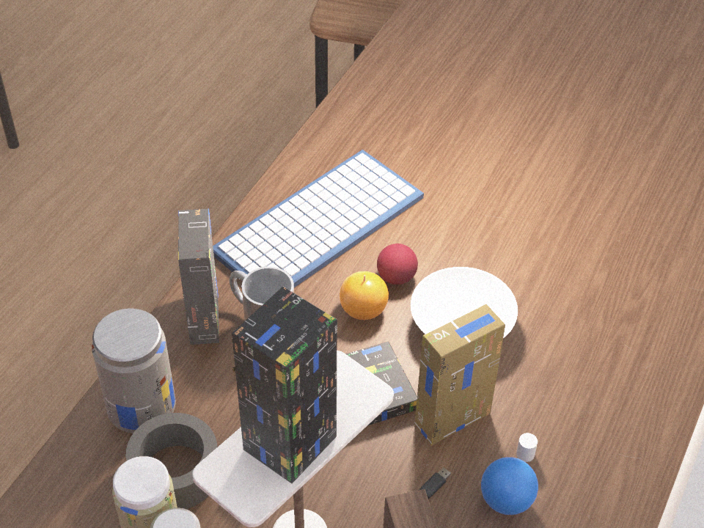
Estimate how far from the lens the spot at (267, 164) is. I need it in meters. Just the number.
2.9
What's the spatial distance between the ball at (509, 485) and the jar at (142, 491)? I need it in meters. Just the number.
0.4
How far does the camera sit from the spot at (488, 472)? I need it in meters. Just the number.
1.4
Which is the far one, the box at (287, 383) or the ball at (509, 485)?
ball
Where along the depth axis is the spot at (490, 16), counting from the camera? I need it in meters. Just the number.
2.1
